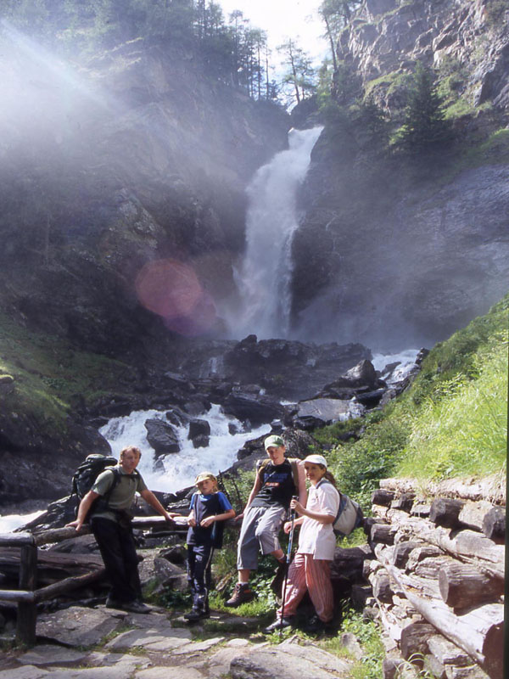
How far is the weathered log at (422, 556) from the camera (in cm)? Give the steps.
Edges: (405, 569), (440, 550)
Actual size ≈ 29.4 cm
Size in the image = √((440 − 405)² + (569 − 550)²) = 40 px
Focal length ≈ 500 px
Depth = focal length × actual size / size in the image = 500 × 29.4 / 40 = 367.5 cm
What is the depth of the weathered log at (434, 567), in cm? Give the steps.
Edges: (413, 574), (457, 560)
Actual size ≈ 32.0 cm
Size in the image = √((457 − 413)² + (574 − 560)²) = 46 px
Depth = focal length × actual size / size in the image = 500 × 32.0 / 46 = 347.8 cm
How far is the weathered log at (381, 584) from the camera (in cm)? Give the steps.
Edges: (379, 570), (385, 603)
Actual size ≈ 28.7 cm
Size in the image = √((385 − 379)² + (603 − 570)²) = 34 px
Depth = focal length × actual size / size in the image = 500 × 28.7 / 34 = 422.1 cm
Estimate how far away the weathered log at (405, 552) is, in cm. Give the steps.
Edges: (412, 541), (395, 566)
Actual size ≈ 24.4 cm
Size in the image = √((412 − 395)² + (566 − 541)²) = 30 px
Depth = focal length × actual size / size in the image = 500 × 24.4 / 30 = 406.7 cm
